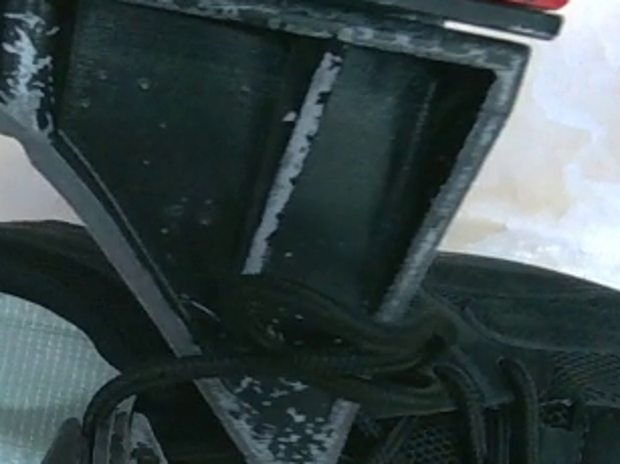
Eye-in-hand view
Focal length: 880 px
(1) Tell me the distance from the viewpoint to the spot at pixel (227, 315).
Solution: 0.138 meters
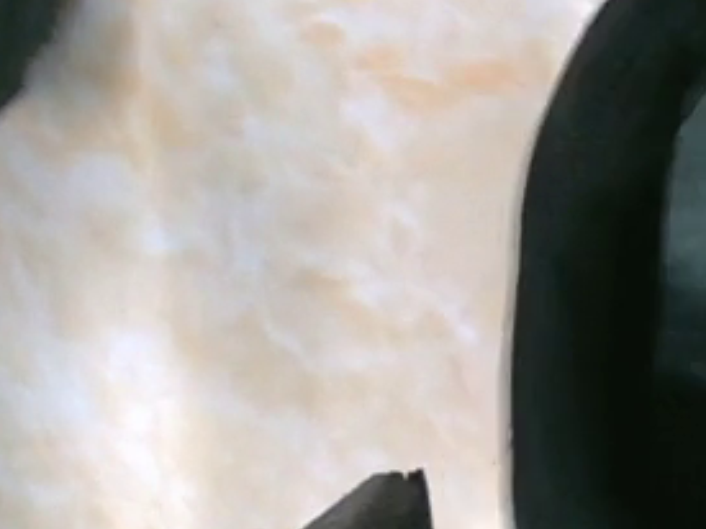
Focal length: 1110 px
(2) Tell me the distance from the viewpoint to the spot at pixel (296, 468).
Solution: 0.362 meters
